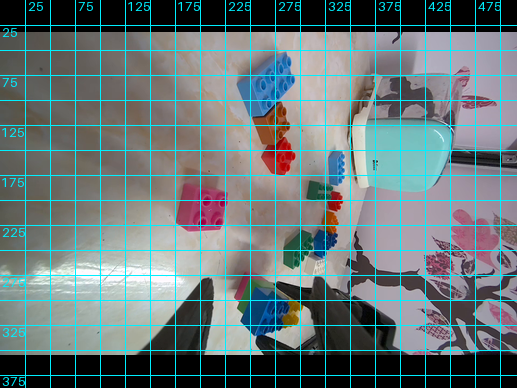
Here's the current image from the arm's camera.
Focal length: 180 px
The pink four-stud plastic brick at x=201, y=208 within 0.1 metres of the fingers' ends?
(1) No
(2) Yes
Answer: (2)
